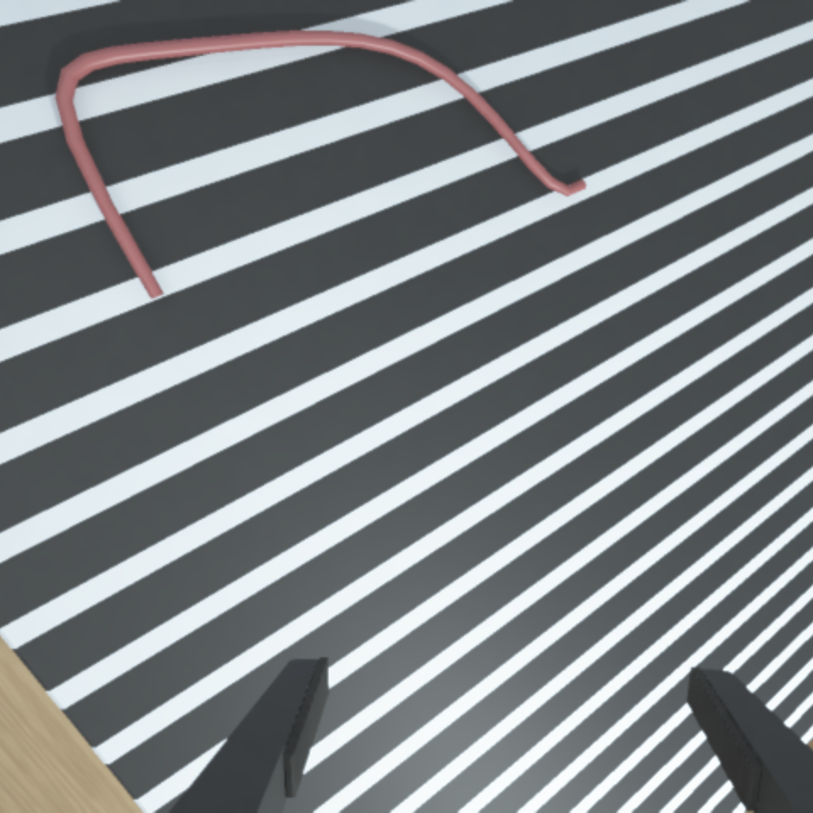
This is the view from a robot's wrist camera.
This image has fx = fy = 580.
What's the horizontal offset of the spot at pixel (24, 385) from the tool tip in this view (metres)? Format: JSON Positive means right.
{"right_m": -0.170}
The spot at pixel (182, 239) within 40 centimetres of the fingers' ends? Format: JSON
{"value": true}
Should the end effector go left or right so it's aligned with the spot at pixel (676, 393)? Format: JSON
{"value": "right"}
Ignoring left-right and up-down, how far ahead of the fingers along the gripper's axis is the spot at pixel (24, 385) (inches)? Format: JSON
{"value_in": 4.5}
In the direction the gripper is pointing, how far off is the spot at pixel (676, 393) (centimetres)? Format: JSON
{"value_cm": 27.1}
